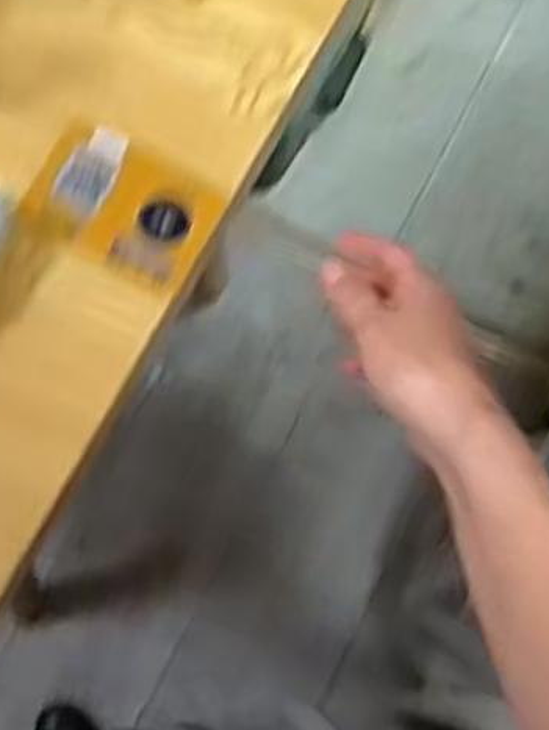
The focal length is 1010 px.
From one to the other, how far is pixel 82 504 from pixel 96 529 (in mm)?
41

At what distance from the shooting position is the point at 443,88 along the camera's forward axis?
171.1 centimetres

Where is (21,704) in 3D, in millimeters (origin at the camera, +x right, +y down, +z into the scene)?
(-349, 468, 1338)

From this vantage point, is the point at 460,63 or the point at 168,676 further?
the point at 460,63

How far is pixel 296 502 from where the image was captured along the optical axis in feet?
4.831

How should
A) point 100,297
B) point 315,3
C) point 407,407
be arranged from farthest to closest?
point 315,3
point 100,297
point 407,407

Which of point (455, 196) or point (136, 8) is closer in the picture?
point (136, 8)

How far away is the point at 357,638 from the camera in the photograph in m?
1.381

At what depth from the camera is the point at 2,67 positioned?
0.730 m

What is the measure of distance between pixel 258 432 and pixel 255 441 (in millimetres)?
15

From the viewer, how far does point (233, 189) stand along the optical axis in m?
0.717

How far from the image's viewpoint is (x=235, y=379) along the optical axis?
1.529 metres

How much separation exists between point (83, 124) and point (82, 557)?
0.813 metres

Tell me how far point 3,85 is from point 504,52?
119.8 cm

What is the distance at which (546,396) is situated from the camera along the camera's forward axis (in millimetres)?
1522

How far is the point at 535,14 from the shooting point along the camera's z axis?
1.763m

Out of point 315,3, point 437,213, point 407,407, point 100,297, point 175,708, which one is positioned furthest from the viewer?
point 437,213

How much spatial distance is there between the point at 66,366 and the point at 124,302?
0.060 m

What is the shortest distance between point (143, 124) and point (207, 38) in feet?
0.266

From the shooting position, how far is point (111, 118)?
73.4 centimetres

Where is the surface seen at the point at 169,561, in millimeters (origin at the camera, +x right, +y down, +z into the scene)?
(-148, 278, 1402)

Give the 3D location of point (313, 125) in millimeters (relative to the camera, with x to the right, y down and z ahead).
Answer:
(57, -366, 1609)

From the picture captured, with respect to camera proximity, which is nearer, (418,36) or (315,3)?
(315,3)
